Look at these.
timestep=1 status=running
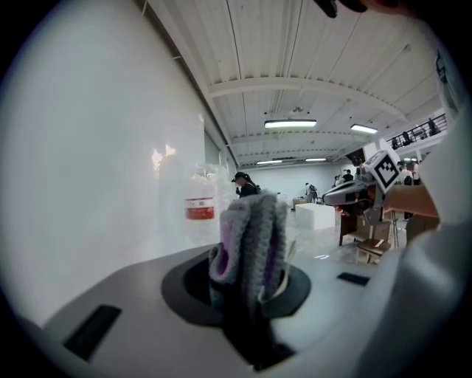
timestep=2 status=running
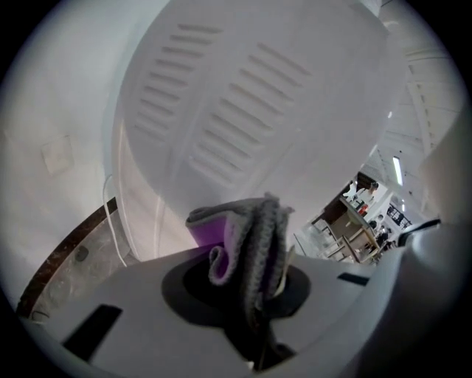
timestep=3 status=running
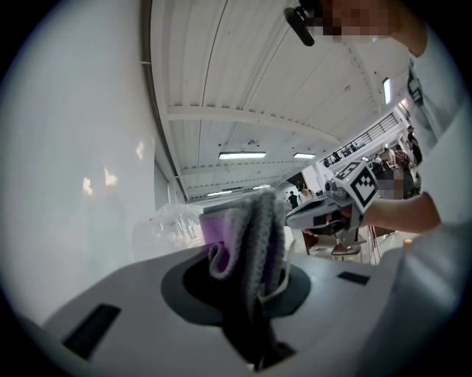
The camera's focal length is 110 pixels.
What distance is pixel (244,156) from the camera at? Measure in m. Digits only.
2.48
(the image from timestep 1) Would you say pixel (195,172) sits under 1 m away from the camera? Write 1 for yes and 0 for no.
1
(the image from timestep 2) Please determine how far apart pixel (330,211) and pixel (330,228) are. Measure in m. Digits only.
0.32
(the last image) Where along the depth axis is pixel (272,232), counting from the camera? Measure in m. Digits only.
0.07
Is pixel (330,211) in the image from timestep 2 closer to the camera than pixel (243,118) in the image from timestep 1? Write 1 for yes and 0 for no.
1
